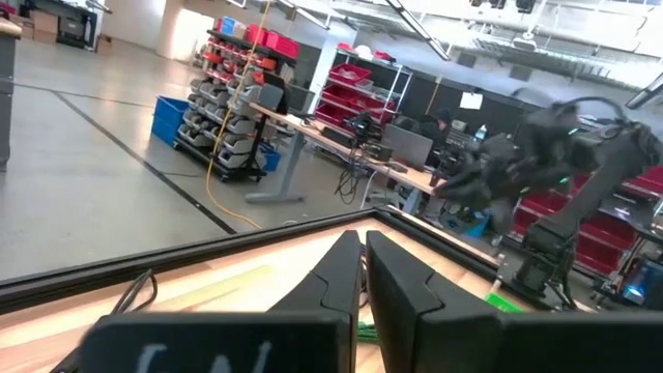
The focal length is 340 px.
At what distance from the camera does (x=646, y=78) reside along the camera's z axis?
12.967 ft

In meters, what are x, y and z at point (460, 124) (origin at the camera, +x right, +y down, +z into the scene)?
(1.759, -0.905, 4.665)

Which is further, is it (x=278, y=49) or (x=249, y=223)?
(x=278, y=49)

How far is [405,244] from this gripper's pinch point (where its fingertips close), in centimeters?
66.0

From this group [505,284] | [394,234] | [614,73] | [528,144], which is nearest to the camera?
[528,144]

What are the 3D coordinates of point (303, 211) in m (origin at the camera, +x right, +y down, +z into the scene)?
(-0.288, 0.204, 3.107)

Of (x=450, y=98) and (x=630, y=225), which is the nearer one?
(x=630, y=225)

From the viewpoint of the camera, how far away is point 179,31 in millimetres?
5598

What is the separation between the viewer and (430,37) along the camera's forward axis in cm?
487.6

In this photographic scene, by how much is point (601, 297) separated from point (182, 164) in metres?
4.488

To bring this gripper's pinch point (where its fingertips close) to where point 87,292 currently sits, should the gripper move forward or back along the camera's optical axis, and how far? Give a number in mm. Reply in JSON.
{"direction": "forward", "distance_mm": 206}

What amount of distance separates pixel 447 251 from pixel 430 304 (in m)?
0.742

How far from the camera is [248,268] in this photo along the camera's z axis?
44.6cm

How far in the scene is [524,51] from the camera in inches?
176.85

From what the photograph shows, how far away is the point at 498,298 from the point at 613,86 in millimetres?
5083

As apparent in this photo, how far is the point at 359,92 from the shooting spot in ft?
16.580

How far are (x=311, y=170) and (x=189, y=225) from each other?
2.489 m

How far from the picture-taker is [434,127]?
363.2cm

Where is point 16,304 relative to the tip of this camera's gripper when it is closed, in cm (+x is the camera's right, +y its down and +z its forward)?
(-27.3, 7.5, 16.5)

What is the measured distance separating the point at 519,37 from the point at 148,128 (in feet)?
15.772

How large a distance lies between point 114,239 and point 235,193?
125.4 centimetres

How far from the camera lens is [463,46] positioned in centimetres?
478.8

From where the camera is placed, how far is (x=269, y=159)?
11.634 ft

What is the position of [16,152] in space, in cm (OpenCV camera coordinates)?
(-218.2, -25.4, 227.8)

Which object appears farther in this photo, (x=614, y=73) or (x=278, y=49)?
(x=614, y=73)

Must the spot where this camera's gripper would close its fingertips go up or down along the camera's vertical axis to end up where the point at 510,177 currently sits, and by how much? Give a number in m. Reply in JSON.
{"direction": "up", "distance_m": 0.038}

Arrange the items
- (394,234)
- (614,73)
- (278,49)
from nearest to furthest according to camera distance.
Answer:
(394,234)
(278,49)
(614,73)
